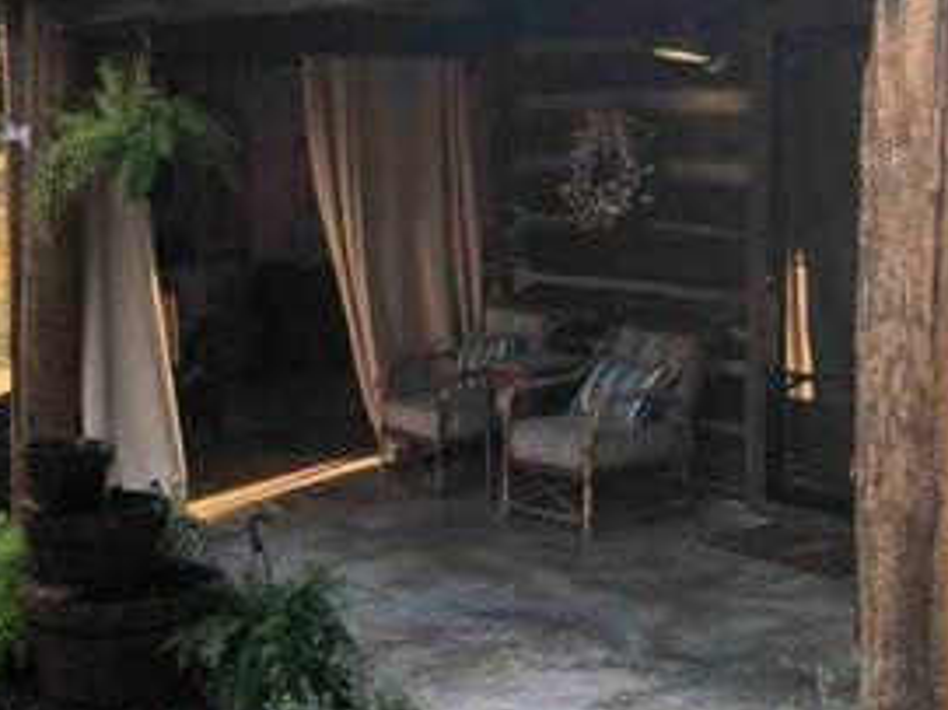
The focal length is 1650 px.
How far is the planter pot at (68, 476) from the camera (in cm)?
518.8
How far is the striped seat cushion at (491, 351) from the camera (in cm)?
850.0
